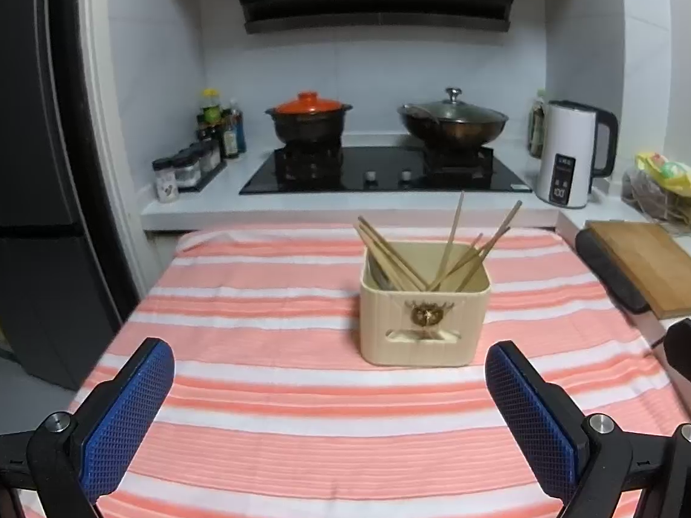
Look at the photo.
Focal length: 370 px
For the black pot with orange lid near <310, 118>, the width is 0.204 m.
